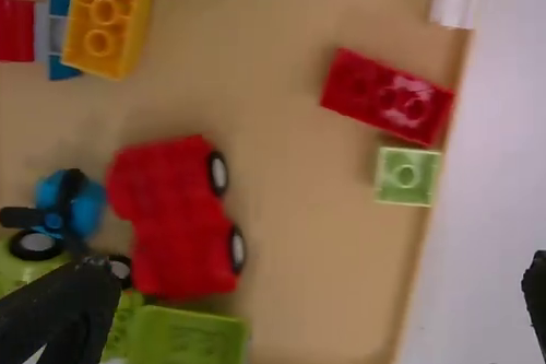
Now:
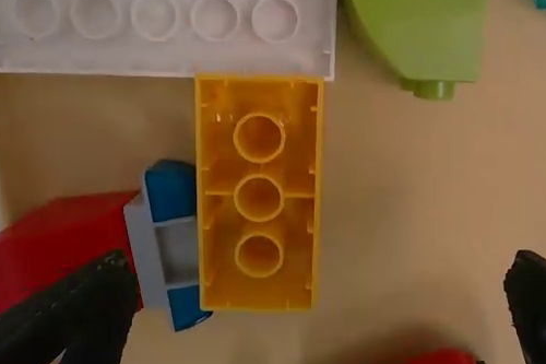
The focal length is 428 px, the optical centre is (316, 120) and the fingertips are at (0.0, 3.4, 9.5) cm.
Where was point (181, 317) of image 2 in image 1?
[55, 72]
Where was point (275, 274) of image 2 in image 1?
[105, 56]
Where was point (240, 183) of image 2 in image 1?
[95, 1]
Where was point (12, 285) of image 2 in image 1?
out of view
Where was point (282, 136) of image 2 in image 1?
out of view
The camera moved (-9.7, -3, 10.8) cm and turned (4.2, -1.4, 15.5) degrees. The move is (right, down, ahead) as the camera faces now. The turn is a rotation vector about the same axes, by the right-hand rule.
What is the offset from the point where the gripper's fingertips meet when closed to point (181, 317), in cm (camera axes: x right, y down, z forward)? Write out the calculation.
In image 1: (55, 72)
Lens distortion: small
Without the rotation = (55, 72) rotated by (-4.2, 1.4, -15.5) degrees = (70, 173)
Shift in y = 173 - 317 = -144 px
Pixels from centre = 173 - 120 = 53 px
Depth = (focal length · move down - pixels from centre · move ahead) / shift = (428 · (-3) - 53 · 10.8) / (-144) = (-1284 - 572.4) / (-144) = -1856.4 / (-144) = 12.9 cm
Right of the camera = (x - centre x) · depth / focal length = (181 - 316) · 12.9 / 428 = -4.1 cm
Down from the camera = (y - centre y) · depth / focal length = (317 - 120) · 12.9 / 428 = 5.9 cm
Offset = (right, down, depth) - fingertips = (-4.1, 5.9, 12.9) - (0.0, 3.4, 9.5) = (-4.1, 2.5, 3.4) cm
Would closing now pinch that exact spot? no
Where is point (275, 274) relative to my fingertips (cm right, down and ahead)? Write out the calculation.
In image 1: (105, 56)
Lens distortion: small
Without the rotation = (105, 56) rotated by (-4.2, 1.4, -15.5) degrees = (113, 144)
Shift in x = 113 - 275 = -162 px
Pixels from centre = 113 - 316 = -203 px
Depth = (focal length · move right - pixels from centre · move ahead) / shift = (428 · (-9.7) - (-203) · 10.8) / (-162) = (-4151.6 - (-2192.4)) / (-162) = -1959.2 / (-162) = 12.1 cm
Right of the camera = (x - centre x) · depth / focal length = (275 - 316) · 12.1 / 428 = -1.2 cm
Down from the camera = (y - centre y) · depth / focal length = (274 - 120) · 12.1 / 428 = 4.4 cm
Offset = (right, down, depth) - fingertips = (-1.2, 4.4, 12.1) - (0.0, 3.4, 9.5) = (-1.2, 1.0, 2.6) cm
Would closing now pinch that exact spot? no
